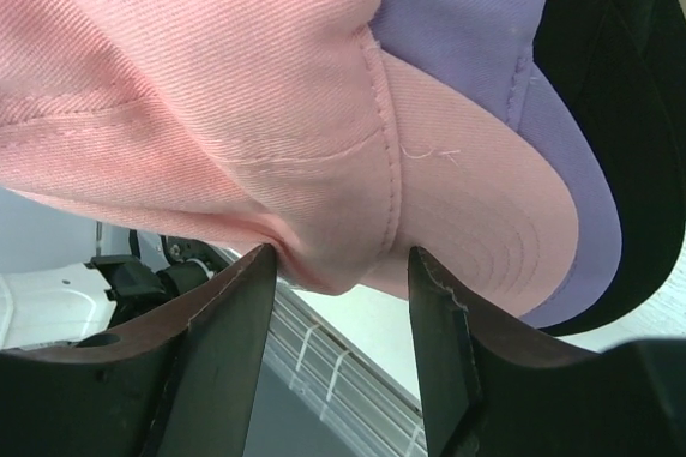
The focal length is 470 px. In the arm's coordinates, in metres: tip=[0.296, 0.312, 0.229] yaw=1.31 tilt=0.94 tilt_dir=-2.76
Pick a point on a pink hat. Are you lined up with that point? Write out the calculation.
Pink hat: at (157, 55)
Where the gripper would land if it went straight down: (341, 258)
Offset right in the picture: about 0.007 m (measured in the arm's xy plane; from this camera angle, the point appears left of the landing spot)
Offset up in the picture: about 0.056 m
Picture right, in the arm's axes = (cos(yaw), sin(yaw)) = (cos(1.31), sin(1.31)) = (0.258, 0.966)
Picture up, in the arm's axes = (-sin(yaw), cos(yaw)) = (-0.966, 0.258)
Move = offset right * picture right + offset up * picture up = 0.007 * (0.258, 0.966) + 0.056 * (-0.966, 0.258) = (-0.052, 0.021) m
Target = tip + move = (0.296, 0.312) + (-0.052, 0.021) = (0.244, 0.333) m
Distance to move = sqrt((-0.052)^2 + 0.021^2) = 0.056 m
Lined up (within 0.02 m)? 0.056 >= 0.02, so no
